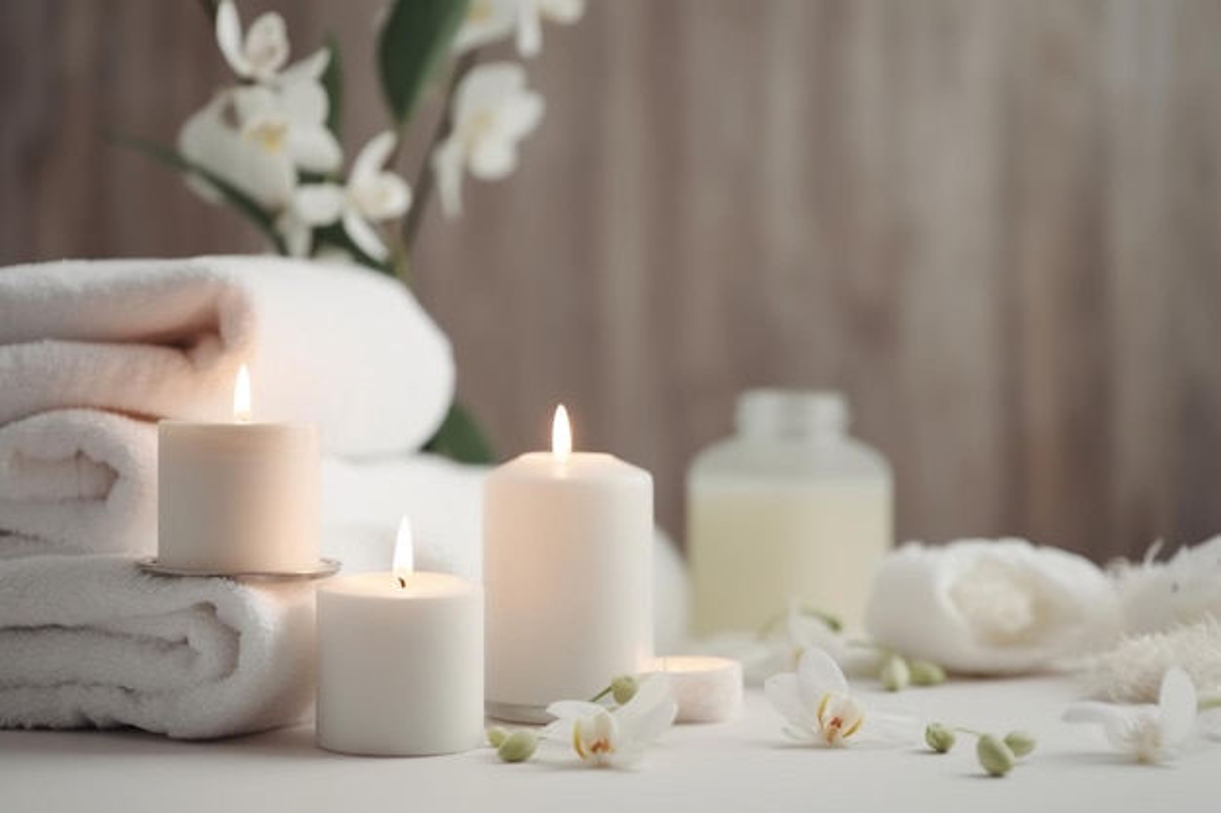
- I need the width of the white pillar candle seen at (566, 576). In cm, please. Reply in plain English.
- 6.4 centimetres or so.
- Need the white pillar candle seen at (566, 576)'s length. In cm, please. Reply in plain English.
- I make the white pillar candle seen at (566, 576) about 11.8 centimetres.
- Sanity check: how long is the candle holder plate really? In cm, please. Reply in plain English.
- It measures roughly 7.4 centimetres.
